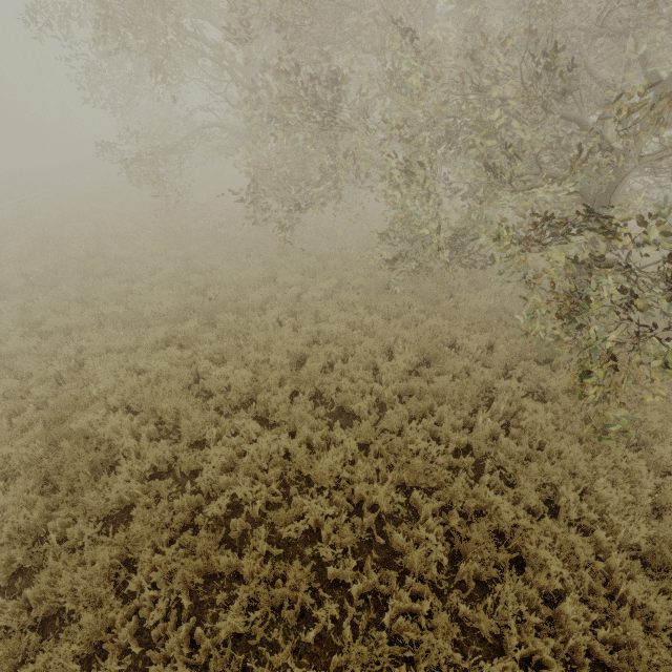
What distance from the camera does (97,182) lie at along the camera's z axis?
2125cm

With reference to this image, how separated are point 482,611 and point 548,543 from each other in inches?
49.2

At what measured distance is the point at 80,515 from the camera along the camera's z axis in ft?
16.1

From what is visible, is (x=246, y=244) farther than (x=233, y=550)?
Yes

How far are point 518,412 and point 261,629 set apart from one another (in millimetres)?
5530

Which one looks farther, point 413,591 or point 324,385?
point 324,385

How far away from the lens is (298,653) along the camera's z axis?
396 cm

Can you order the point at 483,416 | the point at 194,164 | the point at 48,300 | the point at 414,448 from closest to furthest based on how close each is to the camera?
the point at 414,448 < the point at 483,416 < the point at 48,300 < the point at 194,164

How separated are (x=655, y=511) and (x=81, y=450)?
9.31 m

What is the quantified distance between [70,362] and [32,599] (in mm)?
5132

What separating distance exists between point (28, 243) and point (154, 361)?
457 inches

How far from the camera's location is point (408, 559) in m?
4.61

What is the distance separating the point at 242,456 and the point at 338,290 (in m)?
6.25

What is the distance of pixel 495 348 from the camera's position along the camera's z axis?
8.37 m

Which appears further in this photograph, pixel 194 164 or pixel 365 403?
pixel 194 164

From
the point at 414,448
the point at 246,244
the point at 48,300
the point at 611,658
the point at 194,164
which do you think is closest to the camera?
the point at 611,658

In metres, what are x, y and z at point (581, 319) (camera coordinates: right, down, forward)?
(3.45, -0.23, 4.72)

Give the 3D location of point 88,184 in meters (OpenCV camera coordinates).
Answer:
(-16.66, -10.22, 22.64)

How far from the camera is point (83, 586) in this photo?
3.96 metres

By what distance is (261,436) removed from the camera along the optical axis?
6133 millimetres

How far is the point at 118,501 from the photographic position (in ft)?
17.2

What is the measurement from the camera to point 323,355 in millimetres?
7938

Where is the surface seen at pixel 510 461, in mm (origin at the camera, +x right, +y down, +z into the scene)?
(2992, 2147, 5750)
